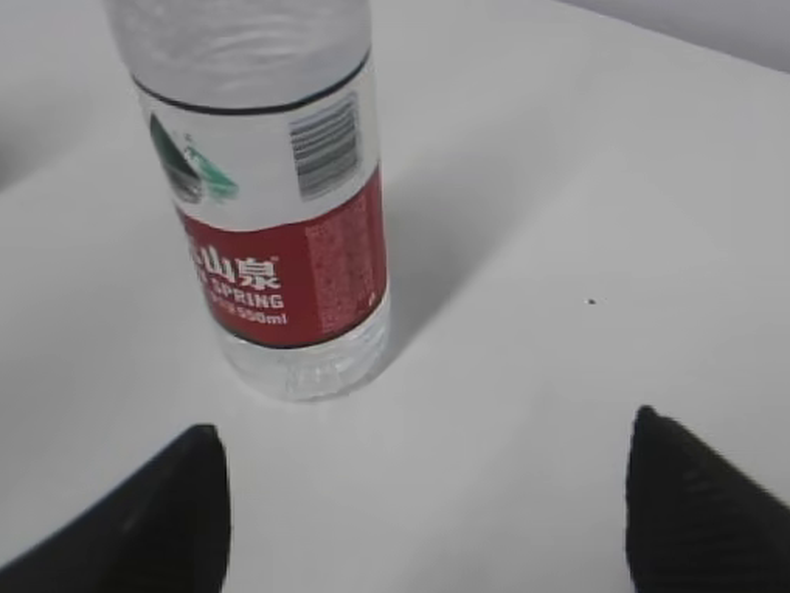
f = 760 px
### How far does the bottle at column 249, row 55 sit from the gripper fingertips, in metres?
Approximately 0.100 metres.

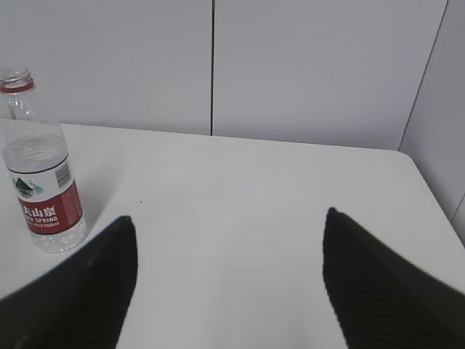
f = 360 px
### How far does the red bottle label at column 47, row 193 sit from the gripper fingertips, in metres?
Approximately 0.329 metres.

